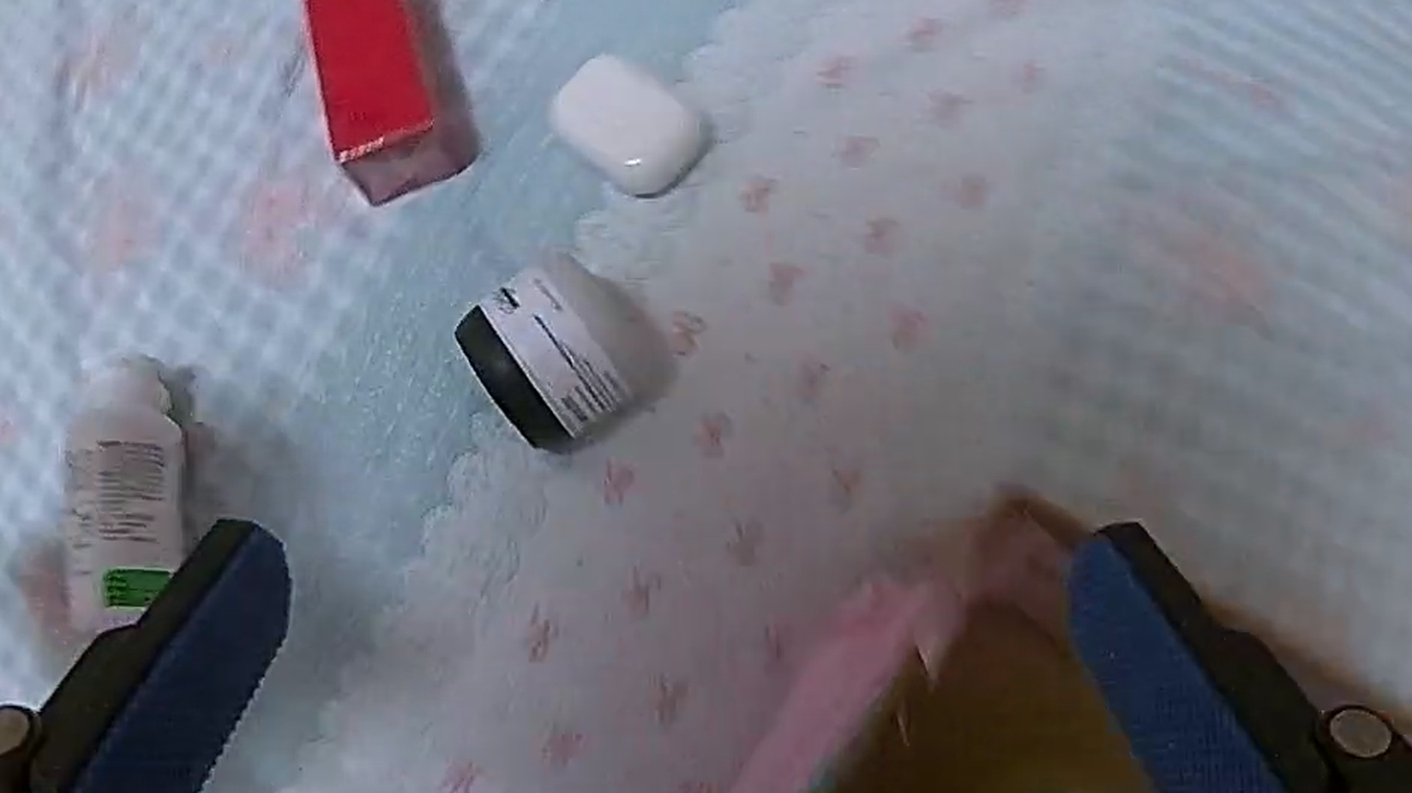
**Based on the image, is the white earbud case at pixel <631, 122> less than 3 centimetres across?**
nope

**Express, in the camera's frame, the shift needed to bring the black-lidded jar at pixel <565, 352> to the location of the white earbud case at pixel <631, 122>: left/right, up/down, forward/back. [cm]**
right 1.8, up 8.3, forward 6.7

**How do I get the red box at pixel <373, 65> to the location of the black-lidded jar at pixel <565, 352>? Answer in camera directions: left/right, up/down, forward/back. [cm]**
right 8.4, down 10.6, back 5.4

